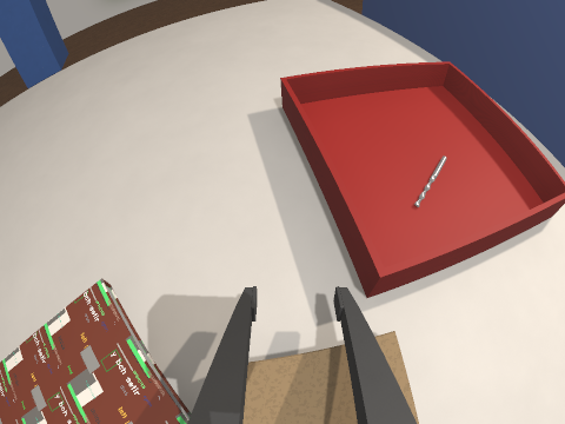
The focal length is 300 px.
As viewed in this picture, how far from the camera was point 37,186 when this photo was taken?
0.256 m

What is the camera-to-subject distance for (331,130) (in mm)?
266

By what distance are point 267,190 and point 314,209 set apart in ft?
0.131

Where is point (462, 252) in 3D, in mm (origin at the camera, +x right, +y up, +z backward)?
(115, -26, -169)

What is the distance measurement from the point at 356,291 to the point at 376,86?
0.221m

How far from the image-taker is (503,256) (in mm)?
188

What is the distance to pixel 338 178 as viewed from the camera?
0.626 feet

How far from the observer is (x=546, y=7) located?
0.244 meters

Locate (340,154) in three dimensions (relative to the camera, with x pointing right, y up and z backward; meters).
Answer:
(0.049, 0.048, -0.247)

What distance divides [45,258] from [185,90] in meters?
0.243

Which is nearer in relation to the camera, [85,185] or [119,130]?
[85,185]

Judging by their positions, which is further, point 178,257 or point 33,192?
point 33,192

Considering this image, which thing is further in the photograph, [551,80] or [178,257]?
[551,80]

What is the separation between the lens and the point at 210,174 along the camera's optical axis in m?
0.246

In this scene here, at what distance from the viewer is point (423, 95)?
11.70 inches

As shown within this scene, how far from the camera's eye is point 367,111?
0.281 metres

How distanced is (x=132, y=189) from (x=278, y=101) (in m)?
0.169
